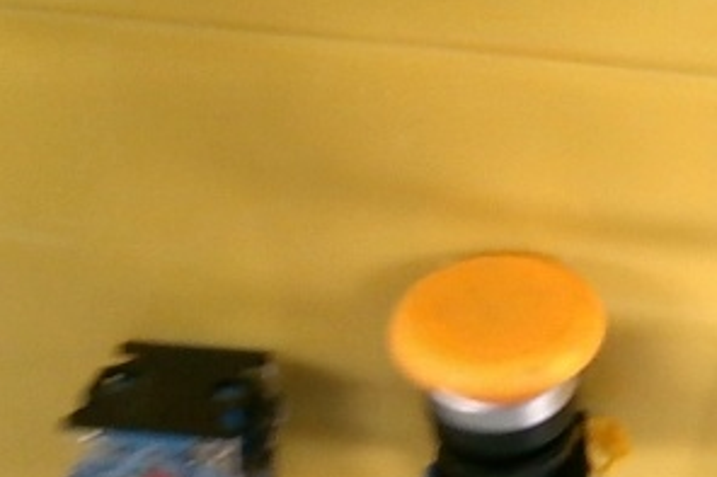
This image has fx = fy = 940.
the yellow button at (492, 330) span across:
0.039m
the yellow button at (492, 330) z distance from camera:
0.172m
